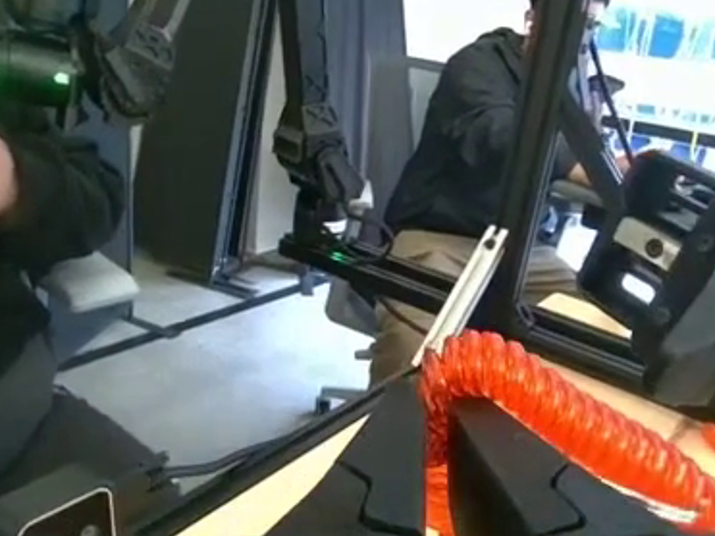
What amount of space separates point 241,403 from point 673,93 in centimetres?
286.0

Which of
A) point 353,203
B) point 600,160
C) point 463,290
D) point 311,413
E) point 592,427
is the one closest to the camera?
point 592,427

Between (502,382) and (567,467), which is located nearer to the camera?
(567,467)

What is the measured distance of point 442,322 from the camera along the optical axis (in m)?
0.546

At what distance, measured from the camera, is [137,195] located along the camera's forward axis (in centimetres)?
313.1

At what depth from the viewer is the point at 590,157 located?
51.9cm

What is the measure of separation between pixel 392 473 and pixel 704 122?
3822 millimetres

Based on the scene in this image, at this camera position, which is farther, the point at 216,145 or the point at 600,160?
the point at 216,145

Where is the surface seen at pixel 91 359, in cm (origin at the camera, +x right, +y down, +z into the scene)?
(-88.9, 30.9, 211.5)

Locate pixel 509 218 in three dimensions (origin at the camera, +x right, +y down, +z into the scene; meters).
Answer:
(0.140, -0.044, 0.568)

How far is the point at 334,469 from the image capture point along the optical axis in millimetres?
72

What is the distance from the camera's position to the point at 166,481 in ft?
1.071

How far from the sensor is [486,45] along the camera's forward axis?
144.3 cm

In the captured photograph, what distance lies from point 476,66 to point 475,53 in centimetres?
6.3

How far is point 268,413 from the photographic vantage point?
192.8 cm

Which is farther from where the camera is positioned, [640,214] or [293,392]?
[293,392]

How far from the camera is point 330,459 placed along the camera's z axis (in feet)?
1.314

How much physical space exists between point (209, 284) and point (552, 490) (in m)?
2.883

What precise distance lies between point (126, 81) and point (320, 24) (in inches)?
8.42

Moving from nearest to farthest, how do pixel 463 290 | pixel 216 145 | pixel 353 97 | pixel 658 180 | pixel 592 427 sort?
pixel 592 427 → pixel 658 180 → pixel 463 290 → pixel 353 97 → pixel 216 145

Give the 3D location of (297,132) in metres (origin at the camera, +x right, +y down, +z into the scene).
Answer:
(-0.063, -0.144, 0.679)

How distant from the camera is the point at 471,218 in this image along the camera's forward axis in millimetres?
1369

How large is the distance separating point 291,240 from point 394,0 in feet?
7.154
